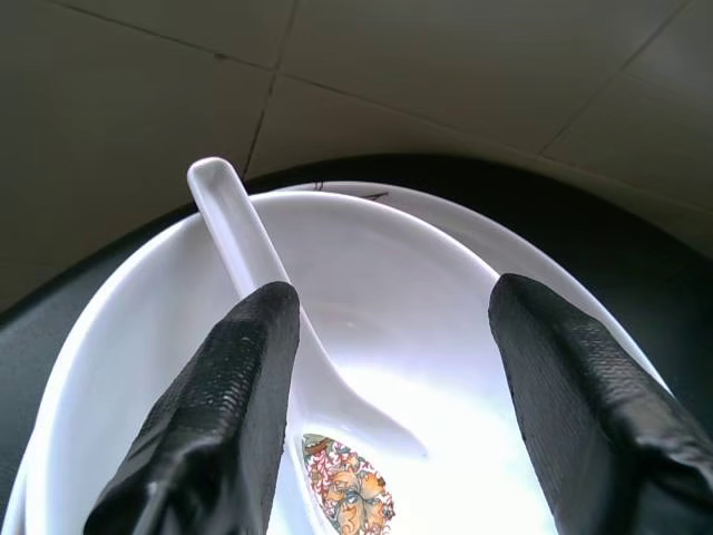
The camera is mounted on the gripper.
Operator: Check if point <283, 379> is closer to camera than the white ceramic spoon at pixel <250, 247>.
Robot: yes
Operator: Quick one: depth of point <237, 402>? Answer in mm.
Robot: 61 millimeters
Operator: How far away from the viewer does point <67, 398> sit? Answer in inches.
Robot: 3.7 inches
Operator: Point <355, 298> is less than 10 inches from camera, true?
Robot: yes
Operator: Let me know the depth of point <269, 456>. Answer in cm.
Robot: 7.2 centimeters
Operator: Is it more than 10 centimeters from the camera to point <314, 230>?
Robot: yes
